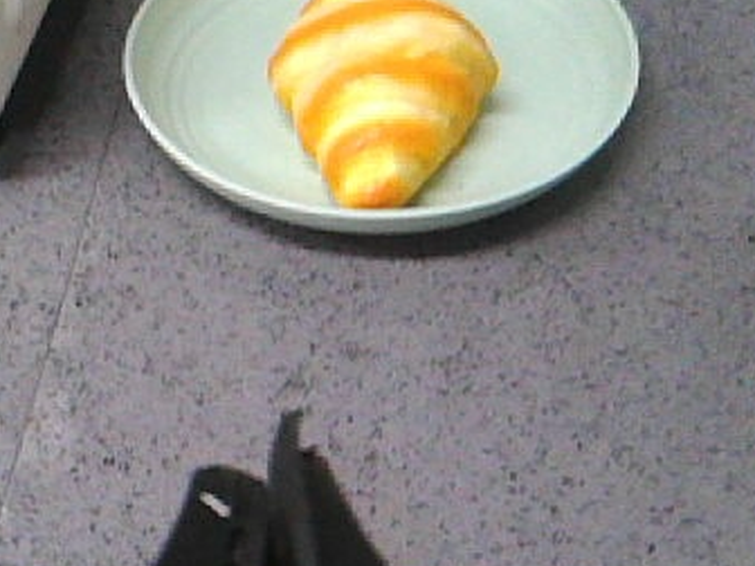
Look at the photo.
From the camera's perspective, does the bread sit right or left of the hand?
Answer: right
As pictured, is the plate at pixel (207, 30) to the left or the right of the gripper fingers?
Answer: left
